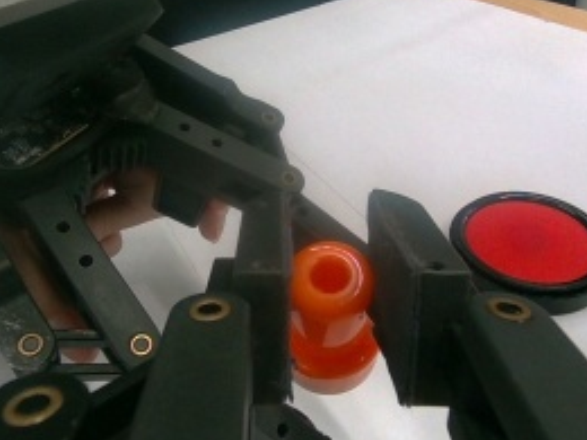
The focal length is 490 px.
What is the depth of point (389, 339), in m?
0.085
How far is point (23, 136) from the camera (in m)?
0.116
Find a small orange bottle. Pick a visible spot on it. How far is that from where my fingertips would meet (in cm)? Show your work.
Where the fingertips would meet: at (324, 233), depth ≈ 11.2 cm
Small orange bottle: at (335, 348), depth ≈ 9.8 cm
Ahead = object depth - fingertip depth = 9.8 - 11.2 = -1.4 cm
Right of the fingertips ≈ 0.1 cm
Down from the fingertips ≈ 2.2 cm
Straight-line distance = sqrt(ahead^2 + right^2 + down^2) = sqrt((-1.4)^2 + 0.1^2 + 2.2^2) = 2.6 cm
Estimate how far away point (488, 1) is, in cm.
55.1
